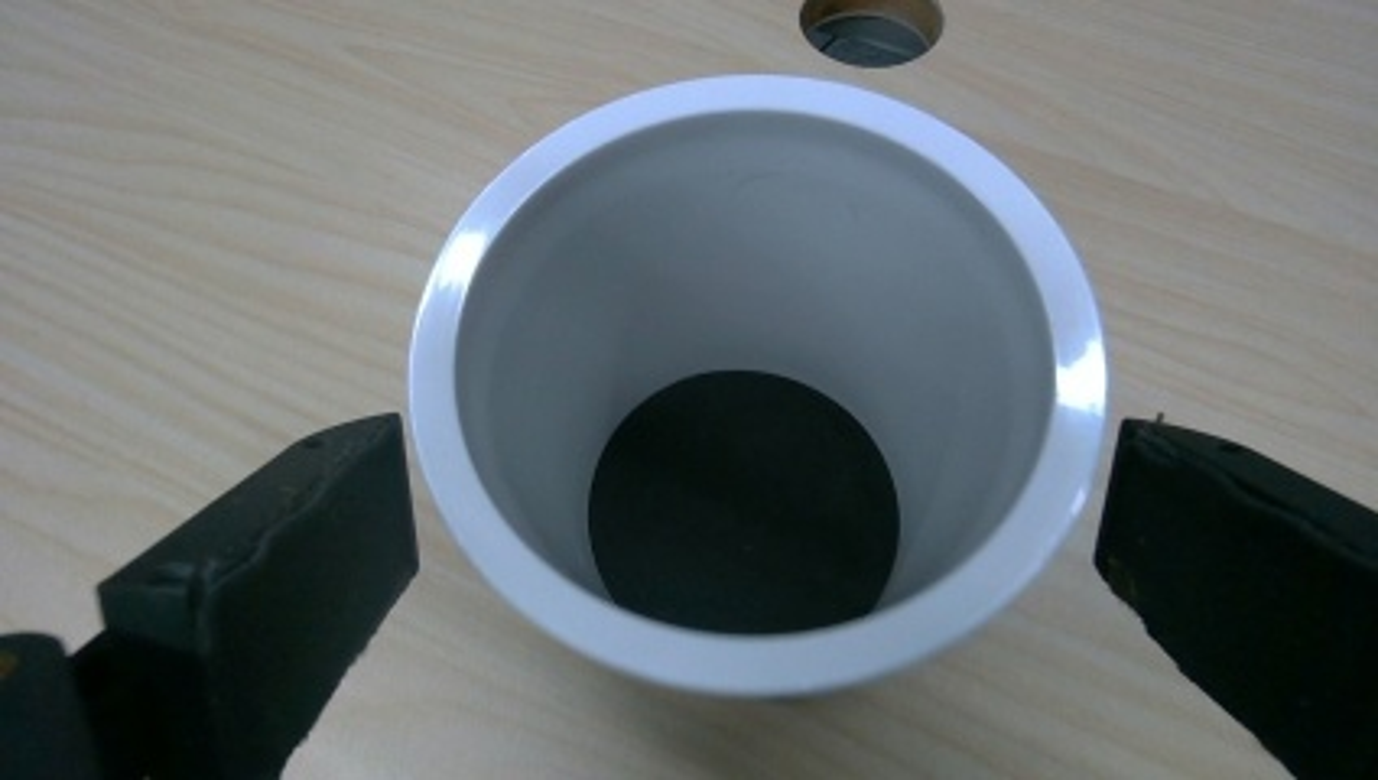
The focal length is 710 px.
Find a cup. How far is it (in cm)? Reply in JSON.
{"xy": [755, 375], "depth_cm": 18.7}
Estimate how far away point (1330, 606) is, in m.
0.059
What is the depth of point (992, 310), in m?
0.124
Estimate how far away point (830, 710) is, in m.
0.157
